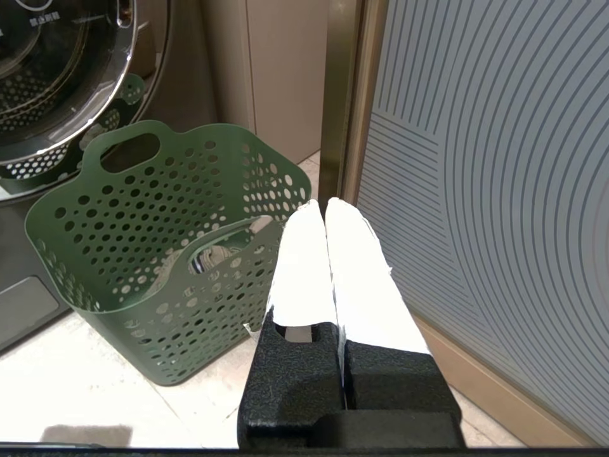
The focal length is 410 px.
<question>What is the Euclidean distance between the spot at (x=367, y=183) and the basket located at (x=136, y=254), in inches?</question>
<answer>17.9 in</answer>
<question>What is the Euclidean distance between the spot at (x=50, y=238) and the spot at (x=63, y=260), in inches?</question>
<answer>1.7 in</answer>
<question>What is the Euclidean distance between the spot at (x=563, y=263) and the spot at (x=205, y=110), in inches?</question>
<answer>25.4 in</answer>
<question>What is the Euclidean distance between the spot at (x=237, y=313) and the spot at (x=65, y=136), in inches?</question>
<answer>14.8 in</answer>
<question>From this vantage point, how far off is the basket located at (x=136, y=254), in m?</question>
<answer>0.765 m</answer>
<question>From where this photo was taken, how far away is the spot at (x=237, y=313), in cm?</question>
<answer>67.1 cm</answer>
